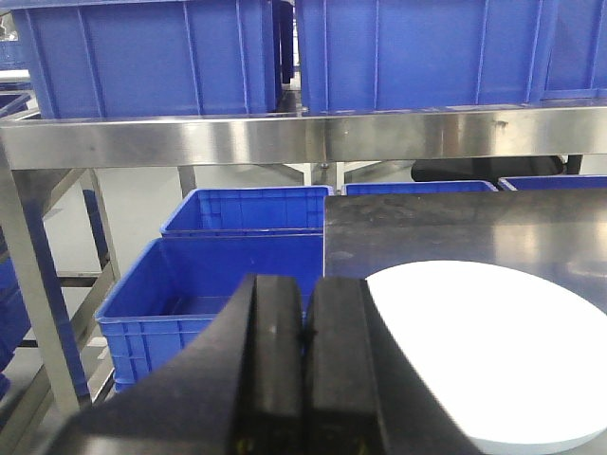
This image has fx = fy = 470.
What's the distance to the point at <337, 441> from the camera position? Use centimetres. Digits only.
7.3
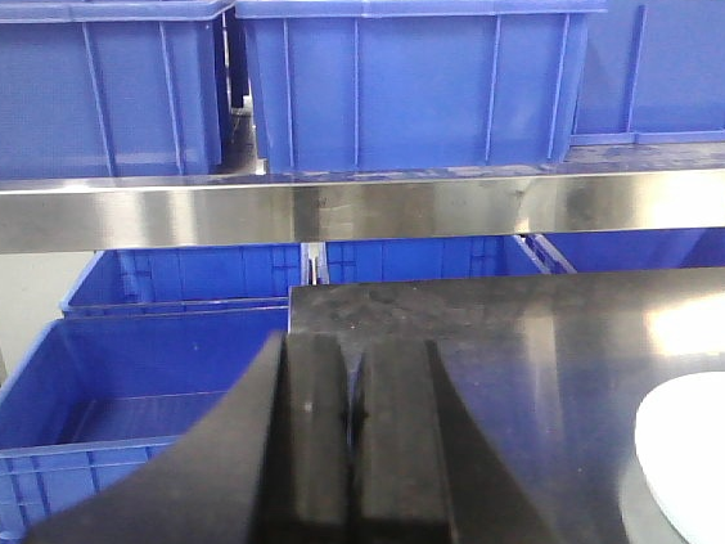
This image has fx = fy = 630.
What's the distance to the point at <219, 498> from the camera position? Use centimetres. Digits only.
6.8
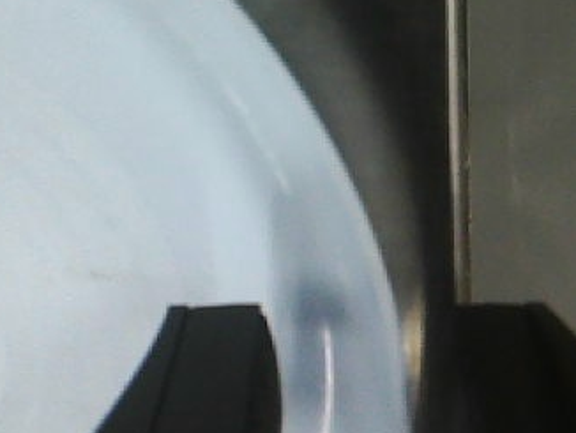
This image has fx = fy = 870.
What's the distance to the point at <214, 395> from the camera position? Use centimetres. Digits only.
9.4
